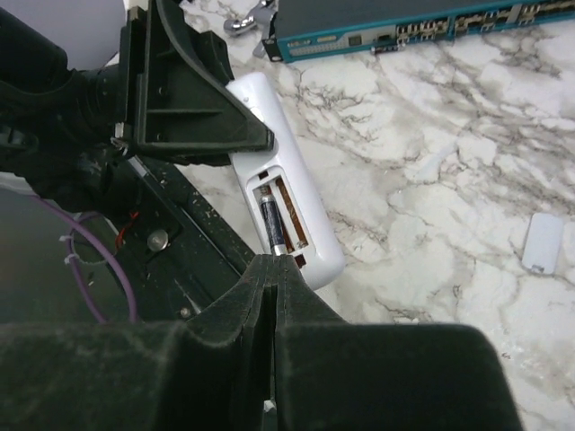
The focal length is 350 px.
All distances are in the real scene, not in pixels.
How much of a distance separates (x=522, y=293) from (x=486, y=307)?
36mm

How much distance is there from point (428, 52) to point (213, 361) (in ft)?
1.593

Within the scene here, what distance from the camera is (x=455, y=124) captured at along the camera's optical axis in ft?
1.312

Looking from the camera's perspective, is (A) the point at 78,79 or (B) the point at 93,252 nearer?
(A) the point at 78,79

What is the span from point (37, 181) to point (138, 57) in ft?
0.660

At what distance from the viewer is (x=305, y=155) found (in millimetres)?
439

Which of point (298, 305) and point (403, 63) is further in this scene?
point (403, 63)

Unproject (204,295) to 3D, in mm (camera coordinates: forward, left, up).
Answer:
(420, 102, -94)

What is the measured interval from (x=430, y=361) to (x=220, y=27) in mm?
607

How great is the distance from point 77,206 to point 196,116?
0.258 meters

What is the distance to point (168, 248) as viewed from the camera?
1.480 ft

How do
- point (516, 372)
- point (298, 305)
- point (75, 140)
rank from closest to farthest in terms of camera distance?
point (298, 305) < point (75, 140) < point (516, 372)

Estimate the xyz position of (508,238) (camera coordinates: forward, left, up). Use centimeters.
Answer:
(35.2, -21.9, -2.1)

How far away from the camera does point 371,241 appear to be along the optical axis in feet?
1.271

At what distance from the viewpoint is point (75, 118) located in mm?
268

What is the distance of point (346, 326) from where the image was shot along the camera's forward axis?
0.034 m

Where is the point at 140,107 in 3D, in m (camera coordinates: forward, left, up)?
(0.219, 0.093, 0.069)

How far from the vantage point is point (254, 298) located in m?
0.094

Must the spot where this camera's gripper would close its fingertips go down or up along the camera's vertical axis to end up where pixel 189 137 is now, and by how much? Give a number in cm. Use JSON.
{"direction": "up", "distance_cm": 7.0}

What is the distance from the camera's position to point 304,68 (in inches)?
18.81

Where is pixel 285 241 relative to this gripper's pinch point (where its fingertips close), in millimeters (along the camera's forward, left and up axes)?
(59, -3, 5)

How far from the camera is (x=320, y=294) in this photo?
15.19 inches

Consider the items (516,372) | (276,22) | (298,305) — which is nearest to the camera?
(298,305)

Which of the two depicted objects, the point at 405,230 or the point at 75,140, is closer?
the point at 75,140

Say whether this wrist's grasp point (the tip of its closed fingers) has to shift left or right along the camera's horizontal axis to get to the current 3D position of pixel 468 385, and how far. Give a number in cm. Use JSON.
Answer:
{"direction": "right", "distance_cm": 2.2}

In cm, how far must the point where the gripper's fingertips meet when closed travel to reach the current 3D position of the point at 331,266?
6.1

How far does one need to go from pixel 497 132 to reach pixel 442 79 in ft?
0.302
